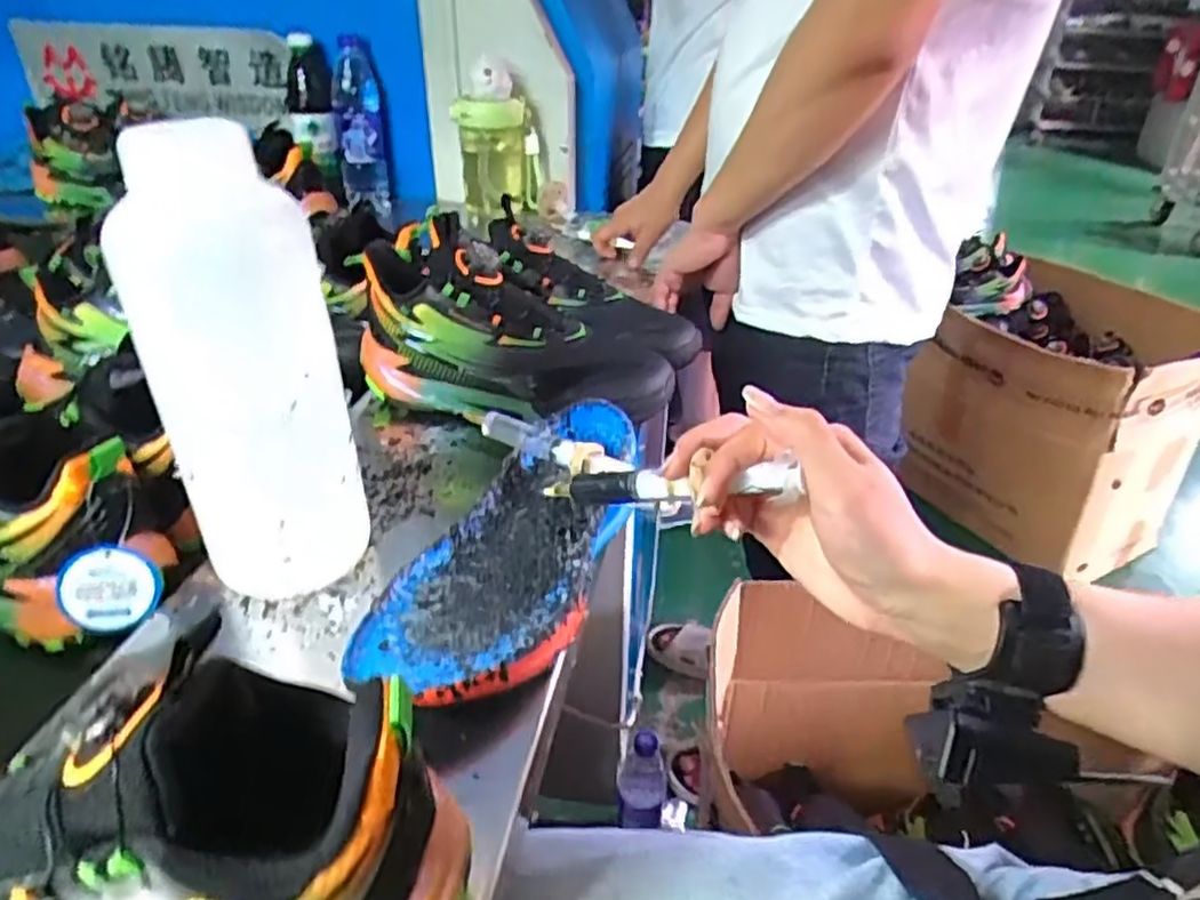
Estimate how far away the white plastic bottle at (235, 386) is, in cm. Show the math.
Opposite edges: (160, 120), (325, 589)
True span ≈ 26.1 cm
Apparent span = √((325 - 160)² + (589 - 120)²) = 497 px
Focal length ≈ 780 px
Distance = focal length × true span / apparent span = 780 × 26.1 / 497 = 41.0 cm
